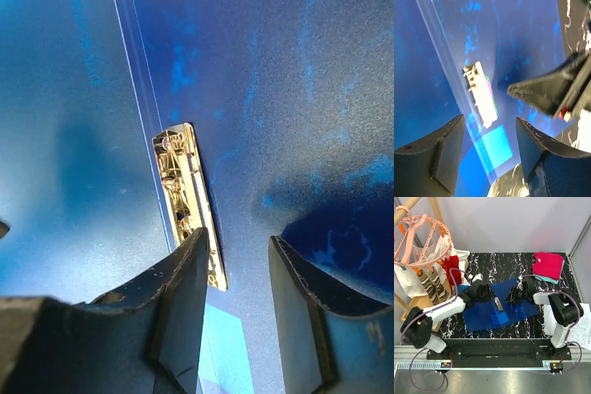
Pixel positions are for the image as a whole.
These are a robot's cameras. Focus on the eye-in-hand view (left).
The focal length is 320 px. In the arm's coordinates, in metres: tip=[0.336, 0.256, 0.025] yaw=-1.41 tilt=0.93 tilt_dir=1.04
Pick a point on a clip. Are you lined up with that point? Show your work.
Clip: pixel (189, 197)
Spot straight below the gripper: (258, 232)
Gap right in the picture ~ -0.049 m
Gap up in the picture ~ 0.008 m
Picture right, in the arm's axes = (cos(yaw), sin(yaw)) = (cos(-1.41), sin(-1.41)) = (0.160, -0.987)
Picture up, in the arm's axes = (-sin(yaw), cos(yaw)) = (0.987, 0.160)
Move = gap right * picture right + gap up * picture up = -0.049 * (0.160, -0.987) + 0.008 * (0.987, 0.160) = (0.000, 0.050) m
Goal = tip + move = (0.336, 0.256) + (0.000, 0.050) = (0.336, 0.306) m
Length of the move = sqrt(0.000**2 + 0.050**2) = 0.050 m
Lined up (within 0.02 m)? 0.050 >= 0.02, so no
